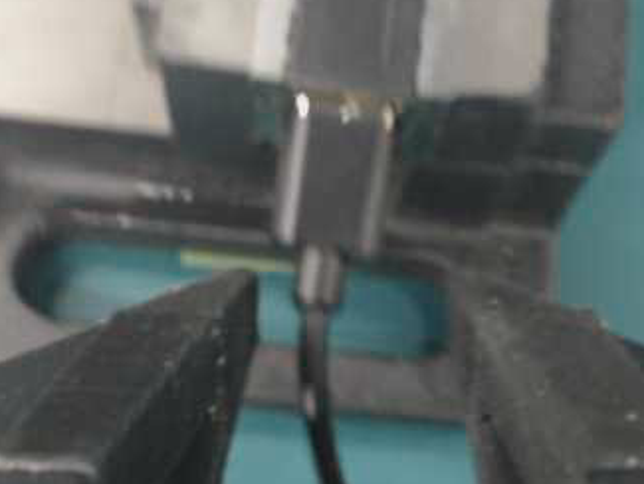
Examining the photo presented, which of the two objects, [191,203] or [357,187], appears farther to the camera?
[191,203]

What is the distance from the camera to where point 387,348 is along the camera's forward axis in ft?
0.834

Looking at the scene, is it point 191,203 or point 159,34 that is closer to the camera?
point 159,34

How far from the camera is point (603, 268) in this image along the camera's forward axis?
0.258 meters

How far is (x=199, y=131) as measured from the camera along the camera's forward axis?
21.8 centimetres

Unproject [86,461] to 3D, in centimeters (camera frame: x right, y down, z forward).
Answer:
(-1.7, 1.6, 9.2)

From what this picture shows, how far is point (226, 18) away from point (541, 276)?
0.086m

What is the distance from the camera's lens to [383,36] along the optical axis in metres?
0.197

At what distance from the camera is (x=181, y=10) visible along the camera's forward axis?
195 millimetres

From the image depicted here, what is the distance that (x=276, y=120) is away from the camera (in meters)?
0.208

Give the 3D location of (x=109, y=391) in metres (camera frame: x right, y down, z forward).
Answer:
(-0.018, 0.012, 0.108)

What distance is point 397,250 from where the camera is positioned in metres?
0.246

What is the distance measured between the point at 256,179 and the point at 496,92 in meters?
0.056

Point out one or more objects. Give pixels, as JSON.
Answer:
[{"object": "USB cable", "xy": [333, 183]}]

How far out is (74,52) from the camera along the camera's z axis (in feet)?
0.731

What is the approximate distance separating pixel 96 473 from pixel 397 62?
117 millimetres

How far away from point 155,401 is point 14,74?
0.407 ft

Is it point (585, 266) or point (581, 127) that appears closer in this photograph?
point (581, 127)
